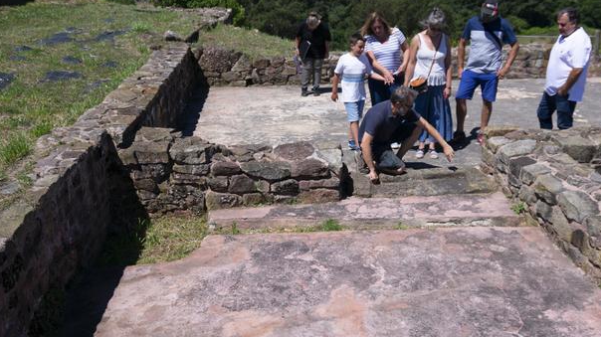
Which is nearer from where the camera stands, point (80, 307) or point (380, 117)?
point (80, 307)

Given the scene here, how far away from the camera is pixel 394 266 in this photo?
14.6ft

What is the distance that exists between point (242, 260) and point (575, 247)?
2640 mm

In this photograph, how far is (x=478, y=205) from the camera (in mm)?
5506

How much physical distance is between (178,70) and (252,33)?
5.64m

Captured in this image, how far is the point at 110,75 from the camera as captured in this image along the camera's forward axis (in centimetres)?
893

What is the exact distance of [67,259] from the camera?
4.46m

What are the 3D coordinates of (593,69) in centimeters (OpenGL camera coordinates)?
(585, 198, -1145)

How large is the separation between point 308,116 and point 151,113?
9.45ft

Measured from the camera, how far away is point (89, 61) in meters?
9.76

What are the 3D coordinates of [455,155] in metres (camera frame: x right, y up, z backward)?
(1.95, 0.16, -7.26)

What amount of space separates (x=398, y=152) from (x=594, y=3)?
7240 cm

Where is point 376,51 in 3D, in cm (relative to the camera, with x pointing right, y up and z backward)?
(93, 142, -705)

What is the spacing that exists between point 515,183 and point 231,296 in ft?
10.00

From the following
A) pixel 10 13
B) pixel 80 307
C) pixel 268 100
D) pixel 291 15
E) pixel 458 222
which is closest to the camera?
pixel 80 307

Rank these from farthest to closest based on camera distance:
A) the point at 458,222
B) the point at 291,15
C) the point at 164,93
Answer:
the point at 291,15, the point at 164,93, the point at 458,222

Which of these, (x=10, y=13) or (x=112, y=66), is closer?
(x=112, y=66)

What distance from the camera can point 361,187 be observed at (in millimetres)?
5912

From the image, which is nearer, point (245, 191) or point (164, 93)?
point (245, 191)

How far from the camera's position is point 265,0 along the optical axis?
5924 cm

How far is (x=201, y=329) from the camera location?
3.80 meters

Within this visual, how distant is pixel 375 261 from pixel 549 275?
131 centimetres

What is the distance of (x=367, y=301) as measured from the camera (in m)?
4.01
